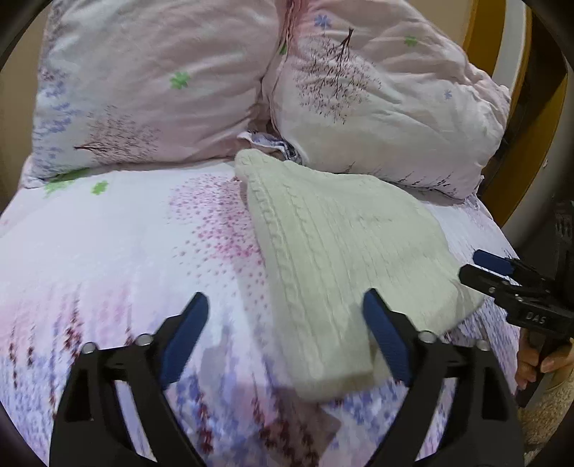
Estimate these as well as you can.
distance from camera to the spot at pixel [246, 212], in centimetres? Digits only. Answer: 23.5
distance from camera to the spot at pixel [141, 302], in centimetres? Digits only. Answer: 13.7
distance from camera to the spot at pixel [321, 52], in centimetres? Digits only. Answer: 21.1
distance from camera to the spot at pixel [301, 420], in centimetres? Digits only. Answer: 10.6
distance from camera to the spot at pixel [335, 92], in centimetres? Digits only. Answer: 23.9
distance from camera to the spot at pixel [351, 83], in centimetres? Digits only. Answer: 22.9
